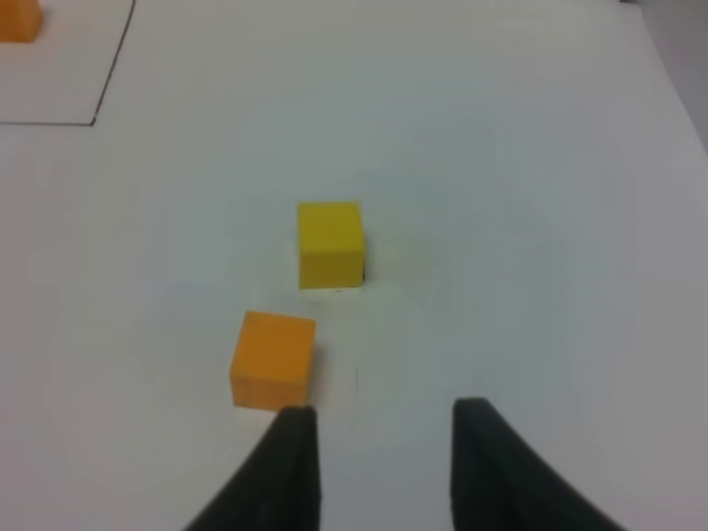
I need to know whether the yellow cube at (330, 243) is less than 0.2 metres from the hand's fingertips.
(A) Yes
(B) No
B

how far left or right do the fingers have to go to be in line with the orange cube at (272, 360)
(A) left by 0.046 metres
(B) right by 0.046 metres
A

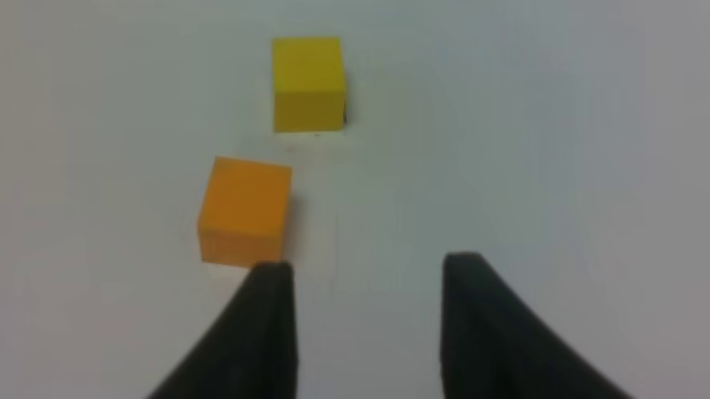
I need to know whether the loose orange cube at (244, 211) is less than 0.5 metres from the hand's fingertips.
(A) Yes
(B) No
A

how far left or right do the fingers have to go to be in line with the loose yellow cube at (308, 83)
Left by 0.017 metres

